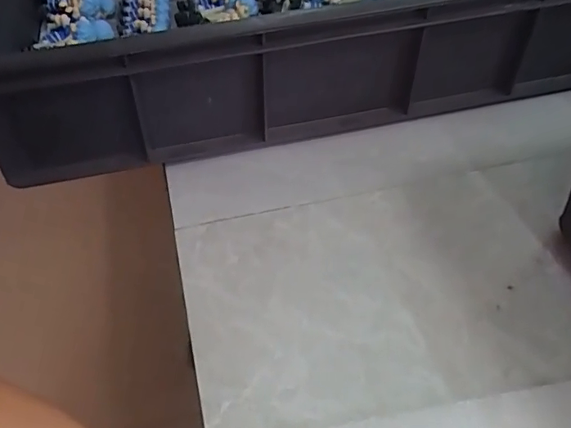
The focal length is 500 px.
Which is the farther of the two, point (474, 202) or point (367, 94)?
point (367, 94)

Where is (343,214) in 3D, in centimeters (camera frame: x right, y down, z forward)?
(4.4, 0.0, 40.2)

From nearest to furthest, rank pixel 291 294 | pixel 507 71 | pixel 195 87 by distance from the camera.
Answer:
pixel 291 294 → pixel 195 87 → pixel 507 71

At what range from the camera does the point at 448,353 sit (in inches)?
12.55

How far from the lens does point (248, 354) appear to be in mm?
315

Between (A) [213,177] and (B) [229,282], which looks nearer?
(B) [229,282]

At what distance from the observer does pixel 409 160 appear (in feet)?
1.48

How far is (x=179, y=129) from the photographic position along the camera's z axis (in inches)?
16.52

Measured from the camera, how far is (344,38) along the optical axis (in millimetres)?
386

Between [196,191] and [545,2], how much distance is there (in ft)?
1.06

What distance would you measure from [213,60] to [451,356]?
25.4 cm

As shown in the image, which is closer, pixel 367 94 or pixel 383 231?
pixel 383 231

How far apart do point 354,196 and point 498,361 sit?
0.16m

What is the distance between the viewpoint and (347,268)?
36.4 centimetres

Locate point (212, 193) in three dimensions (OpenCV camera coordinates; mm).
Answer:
(-60, -17, 405)

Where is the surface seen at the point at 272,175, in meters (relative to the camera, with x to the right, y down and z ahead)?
(-0.012, -0.033, 0.426)

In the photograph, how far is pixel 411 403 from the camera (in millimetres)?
290

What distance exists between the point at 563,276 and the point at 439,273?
0.08 metres

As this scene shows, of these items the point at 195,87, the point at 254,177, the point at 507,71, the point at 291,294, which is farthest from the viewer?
the point at 507,71

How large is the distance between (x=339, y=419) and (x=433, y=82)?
1.022ft

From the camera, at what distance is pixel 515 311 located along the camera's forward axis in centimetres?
34.4

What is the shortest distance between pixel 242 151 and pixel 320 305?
0.17 metres

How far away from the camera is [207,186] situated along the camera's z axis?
1.351 feet
